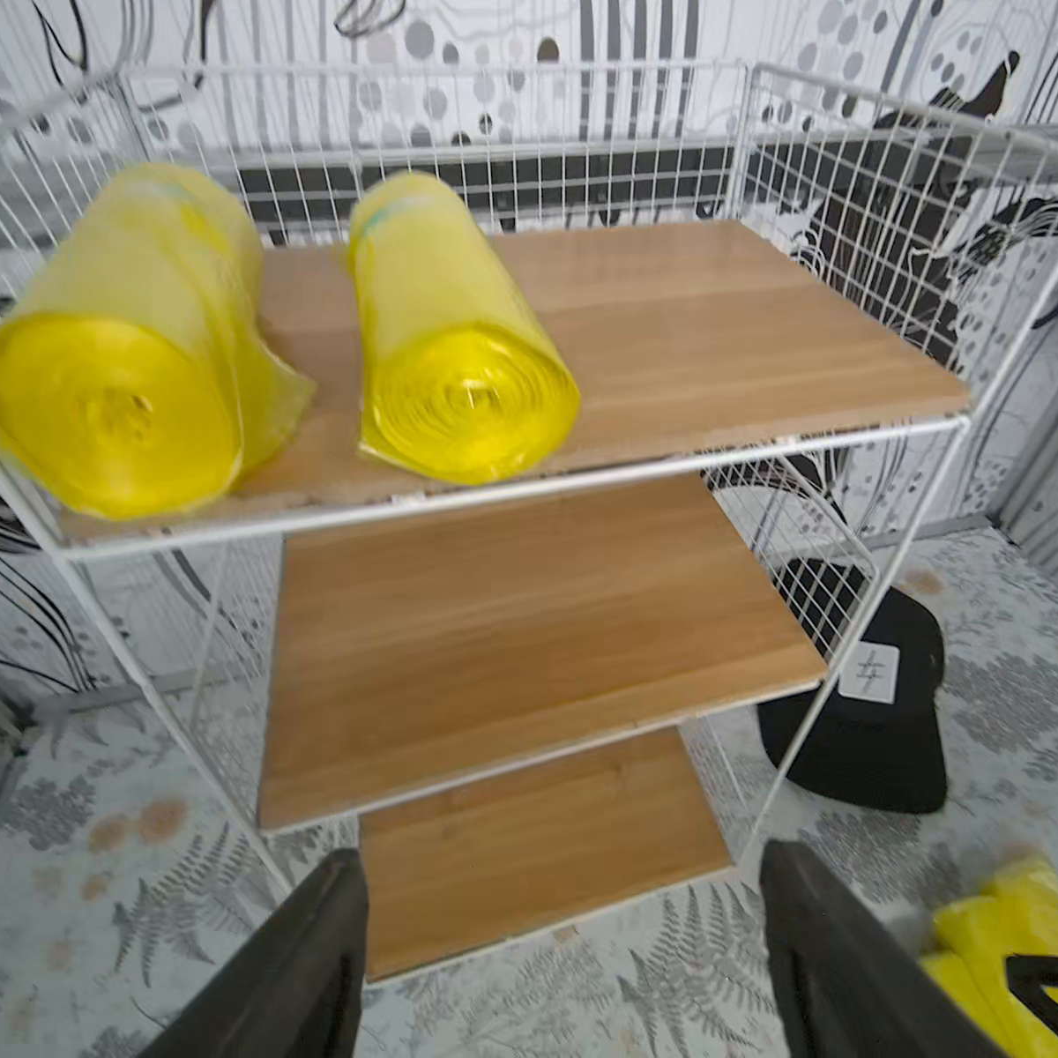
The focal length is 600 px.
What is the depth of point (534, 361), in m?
0.163
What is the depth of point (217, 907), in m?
0.460
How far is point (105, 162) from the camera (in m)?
0.356
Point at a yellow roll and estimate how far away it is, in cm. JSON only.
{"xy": [473, 402], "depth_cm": 16.2}
